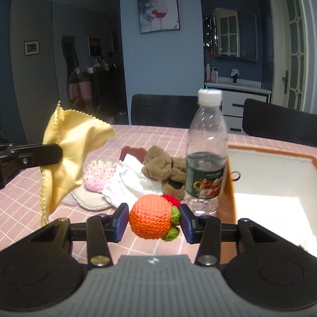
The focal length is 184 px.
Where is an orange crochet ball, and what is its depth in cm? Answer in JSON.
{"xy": [150, 217], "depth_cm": 14.3}
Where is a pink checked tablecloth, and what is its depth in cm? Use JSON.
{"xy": [23, 207], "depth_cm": 35.0}
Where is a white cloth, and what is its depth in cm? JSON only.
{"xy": [128, 184], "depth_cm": 33.9}
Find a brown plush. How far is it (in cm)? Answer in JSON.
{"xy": [164, 166], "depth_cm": 34.7}
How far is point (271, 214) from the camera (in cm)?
30.0
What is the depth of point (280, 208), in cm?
31.1
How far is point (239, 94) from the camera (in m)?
1.72
